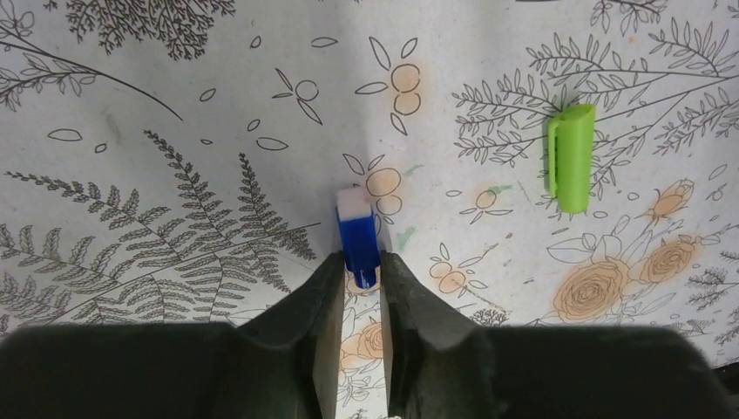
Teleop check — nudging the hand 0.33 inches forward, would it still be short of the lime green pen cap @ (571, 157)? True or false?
true

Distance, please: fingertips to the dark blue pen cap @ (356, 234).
0.8 inches

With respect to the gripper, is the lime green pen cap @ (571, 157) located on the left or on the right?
right

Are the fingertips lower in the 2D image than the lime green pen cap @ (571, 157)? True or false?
true

